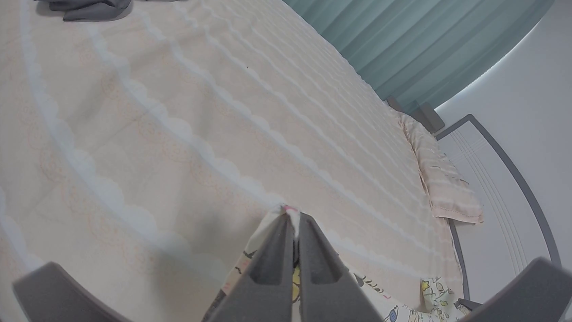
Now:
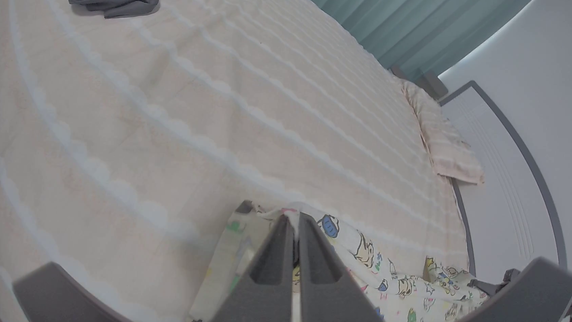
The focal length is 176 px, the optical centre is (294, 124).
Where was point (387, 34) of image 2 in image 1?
[385, 65]
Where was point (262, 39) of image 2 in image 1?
[250, 63]
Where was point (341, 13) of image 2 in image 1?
[340, 40]
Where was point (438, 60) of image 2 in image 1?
[435, 92]
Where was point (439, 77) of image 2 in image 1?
[435, 109]
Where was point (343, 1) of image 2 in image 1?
[344, 29]
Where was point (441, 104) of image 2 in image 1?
[437, 138]
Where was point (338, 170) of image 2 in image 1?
[333, 241]
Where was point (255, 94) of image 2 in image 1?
[228, 139]
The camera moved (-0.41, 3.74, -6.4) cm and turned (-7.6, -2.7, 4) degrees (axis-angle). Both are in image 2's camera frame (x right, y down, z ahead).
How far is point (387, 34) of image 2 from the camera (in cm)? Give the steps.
Same point in image 1: (385, 65)
Lens distortion: too large to triangulate
Estimated depth ~ 116.3 cm
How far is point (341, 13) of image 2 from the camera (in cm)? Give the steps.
Same point in image 1: (340, 40)
Lens distortion: too large to triangulate
Estimated depth ~ 111.4 cm
